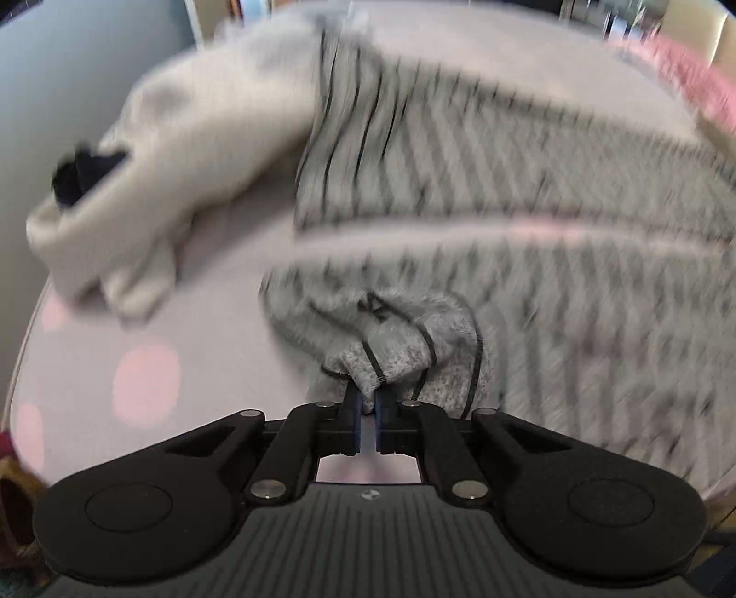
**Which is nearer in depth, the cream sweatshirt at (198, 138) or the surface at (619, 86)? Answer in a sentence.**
I'd say the cream sweatshirt at (198, 138).

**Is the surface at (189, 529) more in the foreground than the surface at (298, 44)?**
Yep.

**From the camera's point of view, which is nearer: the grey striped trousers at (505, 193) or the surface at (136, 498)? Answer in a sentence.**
The surface at (136, 498) is closest.

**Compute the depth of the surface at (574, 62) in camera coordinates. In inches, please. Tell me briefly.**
Roughly 22.4 inches from the viewpoint.

